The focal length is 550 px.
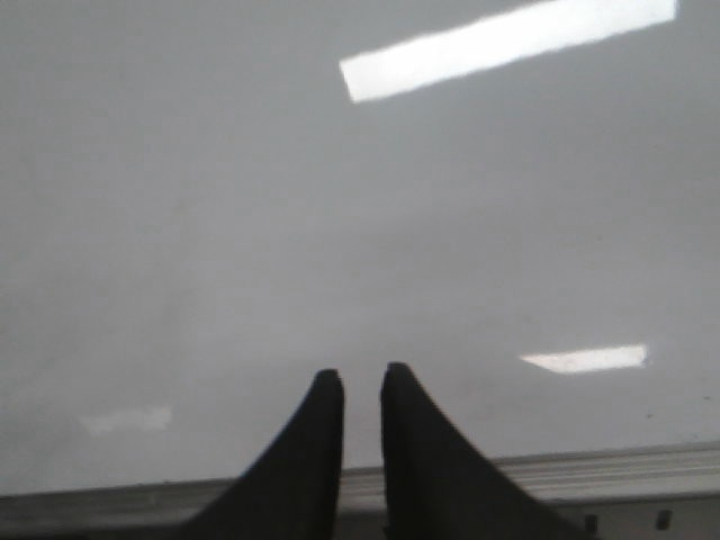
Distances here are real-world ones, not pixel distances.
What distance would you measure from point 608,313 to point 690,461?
0.207 feet

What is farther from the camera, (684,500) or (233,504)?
(684,500)

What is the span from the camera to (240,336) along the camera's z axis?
0.857 feet

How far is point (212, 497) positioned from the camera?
0.828ft

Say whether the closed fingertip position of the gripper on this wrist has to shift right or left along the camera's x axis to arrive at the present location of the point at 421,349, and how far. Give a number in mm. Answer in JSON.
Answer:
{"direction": "right", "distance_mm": 24}

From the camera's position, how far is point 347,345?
9.87 inches

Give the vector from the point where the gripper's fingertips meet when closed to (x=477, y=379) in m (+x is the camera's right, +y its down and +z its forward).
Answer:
(0.048, 0.021, 0.120)

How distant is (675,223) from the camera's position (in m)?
0.228

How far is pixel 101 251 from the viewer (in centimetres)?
28.0

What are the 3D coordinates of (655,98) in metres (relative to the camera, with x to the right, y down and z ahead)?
(0.123, -0.067, 0.234)

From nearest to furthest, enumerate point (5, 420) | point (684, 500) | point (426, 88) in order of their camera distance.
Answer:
1. point (684, 500)
2. point (426, 88)
3. point (5, 420)

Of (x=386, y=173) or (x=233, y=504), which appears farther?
(x=386, y=173)

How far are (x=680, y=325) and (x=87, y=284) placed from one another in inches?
10.75

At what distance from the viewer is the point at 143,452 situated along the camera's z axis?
10.43 inches

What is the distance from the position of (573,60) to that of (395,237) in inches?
4.31

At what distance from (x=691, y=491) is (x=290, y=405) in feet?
0.542

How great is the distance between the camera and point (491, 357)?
0.779 feet

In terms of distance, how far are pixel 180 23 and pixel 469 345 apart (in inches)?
8.47

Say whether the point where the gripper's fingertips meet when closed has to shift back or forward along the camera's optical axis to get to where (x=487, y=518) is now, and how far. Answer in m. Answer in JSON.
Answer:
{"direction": "back", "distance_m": 0.053}

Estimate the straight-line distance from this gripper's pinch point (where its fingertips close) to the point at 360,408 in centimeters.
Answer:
13.4

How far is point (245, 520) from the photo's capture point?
0.213ft

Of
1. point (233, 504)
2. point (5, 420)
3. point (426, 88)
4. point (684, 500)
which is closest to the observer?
point (233, 504)

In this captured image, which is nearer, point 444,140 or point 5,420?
point 444,140

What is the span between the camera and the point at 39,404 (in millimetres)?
278

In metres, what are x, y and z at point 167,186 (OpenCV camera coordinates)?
(-0.099, -0.036, 0.276)

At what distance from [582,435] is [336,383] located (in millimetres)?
162

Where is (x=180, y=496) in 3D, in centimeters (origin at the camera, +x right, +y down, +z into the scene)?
(-8.5, 11.0, 25.6)
